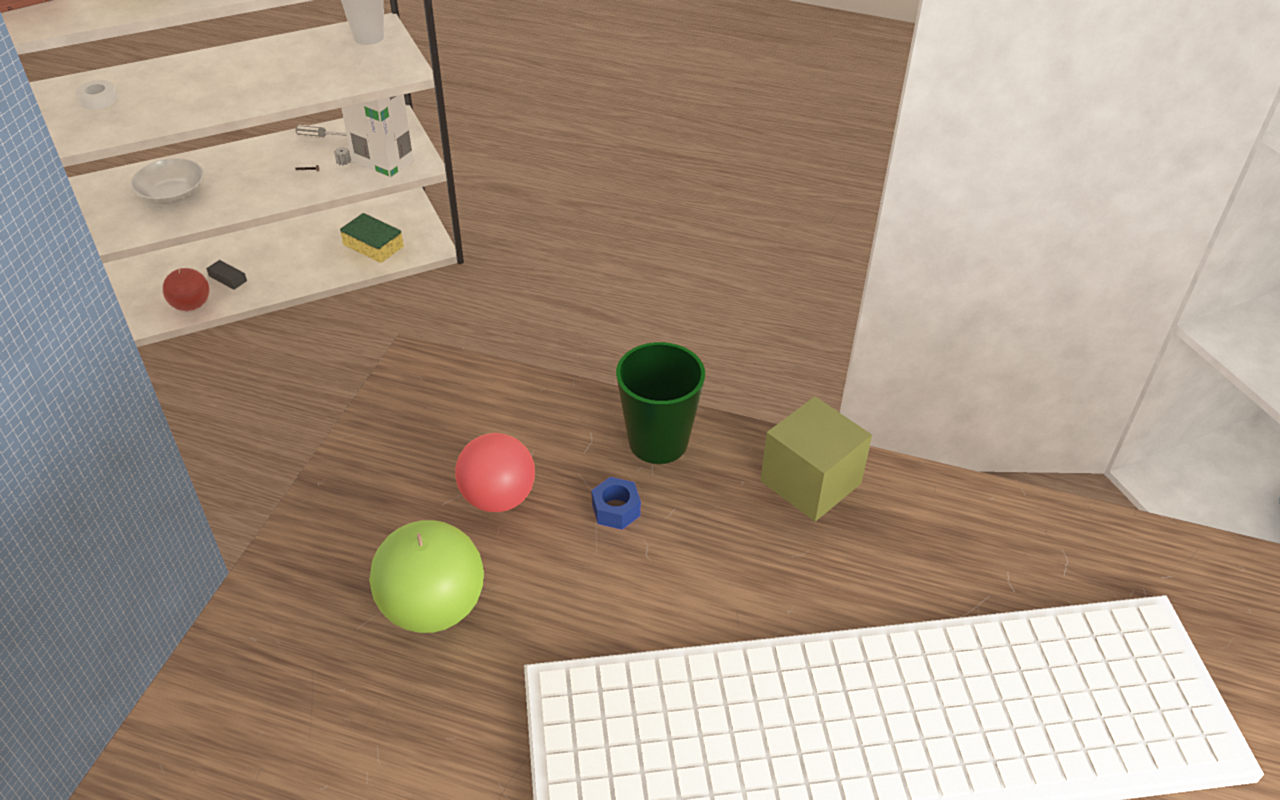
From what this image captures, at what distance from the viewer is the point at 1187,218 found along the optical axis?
1499 millimetres

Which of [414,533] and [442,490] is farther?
[442,490]

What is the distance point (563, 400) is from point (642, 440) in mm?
96

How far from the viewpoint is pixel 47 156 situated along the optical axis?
96.1cm

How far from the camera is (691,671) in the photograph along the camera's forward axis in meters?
0.728

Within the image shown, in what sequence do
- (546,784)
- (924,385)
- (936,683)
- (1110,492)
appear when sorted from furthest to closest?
(1110,492)
(924,385)
(936,683)
(546,784)

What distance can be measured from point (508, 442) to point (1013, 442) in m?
1.205

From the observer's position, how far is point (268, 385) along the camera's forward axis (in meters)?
1.981

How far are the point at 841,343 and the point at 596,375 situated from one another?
448mm

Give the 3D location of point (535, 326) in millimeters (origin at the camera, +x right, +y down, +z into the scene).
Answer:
(-190, -134, 2096)

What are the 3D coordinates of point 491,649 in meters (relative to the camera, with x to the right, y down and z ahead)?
(-0.098, 0.164, 0.757)

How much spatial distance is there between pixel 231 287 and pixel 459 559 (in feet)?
5.142

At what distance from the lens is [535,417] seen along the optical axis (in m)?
0.906

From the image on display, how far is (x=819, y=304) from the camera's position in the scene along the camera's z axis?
7.049ft

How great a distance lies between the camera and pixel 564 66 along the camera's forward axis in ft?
9.027

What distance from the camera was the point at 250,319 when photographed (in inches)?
82.70

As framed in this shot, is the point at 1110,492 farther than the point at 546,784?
Yes
